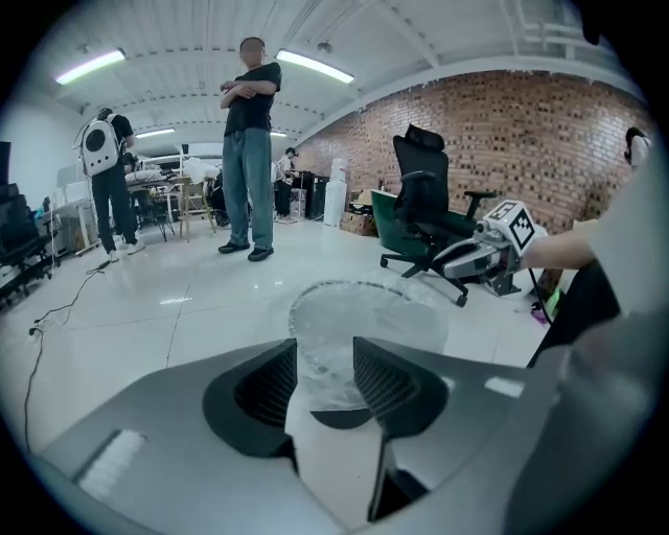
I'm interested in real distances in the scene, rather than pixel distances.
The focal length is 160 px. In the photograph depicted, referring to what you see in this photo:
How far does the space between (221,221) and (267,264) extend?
2.060 meters

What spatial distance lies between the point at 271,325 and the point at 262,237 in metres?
0.775

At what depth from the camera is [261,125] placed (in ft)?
2.609

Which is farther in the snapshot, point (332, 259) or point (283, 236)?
point (283, 236)

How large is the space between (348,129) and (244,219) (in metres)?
3.119

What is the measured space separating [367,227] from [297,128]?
175.60 inches

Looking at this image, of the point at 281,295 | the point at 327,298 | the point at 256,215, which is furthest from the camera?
the point at 256,215

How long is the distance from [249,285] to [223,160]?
928 mm

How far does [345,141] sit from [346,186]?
1119 millimetres

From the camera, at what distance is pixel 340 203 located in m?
2.902

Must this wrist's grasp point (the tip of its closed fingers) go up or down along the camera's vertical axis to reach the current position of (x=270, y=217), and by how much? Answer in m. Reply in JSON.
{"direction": "up", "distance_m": 0.405}

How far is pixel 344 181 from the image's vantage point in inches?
111.51

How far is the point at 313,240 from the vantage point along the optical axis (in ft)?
5.930

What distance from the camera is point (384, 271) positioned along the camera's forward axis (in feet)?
3.739

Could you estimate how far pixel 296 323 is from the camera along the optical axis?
22.3 centimetres

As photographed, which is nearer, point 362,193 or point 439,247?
point 439,247

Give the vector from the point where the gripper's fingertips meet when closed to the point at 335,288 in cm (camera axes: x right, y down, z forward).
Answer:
(0.1, -0.7, 20.2)

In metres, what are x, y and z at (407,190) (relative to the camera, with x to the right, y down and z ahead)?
(0.423, -0.415, 0.775)

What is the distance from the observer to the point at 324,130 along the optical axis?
11.039 ft

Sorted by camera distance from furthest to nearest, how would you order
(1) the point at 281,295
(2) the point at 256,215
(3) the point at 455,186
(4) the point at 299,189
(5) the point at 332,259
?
(4) the point at 299,189 → (3) the point at 455,186 → (5) the point at 332,259 → (2) the point at 256,215 → (1) the point at 281,295

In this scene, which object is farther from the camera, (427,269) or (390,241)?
(390,241)

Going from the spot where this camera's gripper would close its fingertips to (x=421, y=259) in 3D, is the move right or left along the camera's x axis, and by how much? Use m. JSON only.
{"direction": "right", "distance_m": 0.636}

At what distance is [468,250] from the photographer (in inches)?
9.67

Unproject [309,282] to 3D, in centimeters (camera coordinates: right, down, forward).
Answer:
(-11.7, 9.7, 88.4)

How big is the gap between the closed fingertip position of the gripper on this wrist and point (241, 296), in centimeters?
72.2

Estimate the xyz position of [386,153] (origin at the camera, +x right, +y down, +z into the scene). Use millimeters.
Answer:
(894, -1809, 2142)

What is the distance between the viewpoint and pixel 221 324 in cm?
50.2
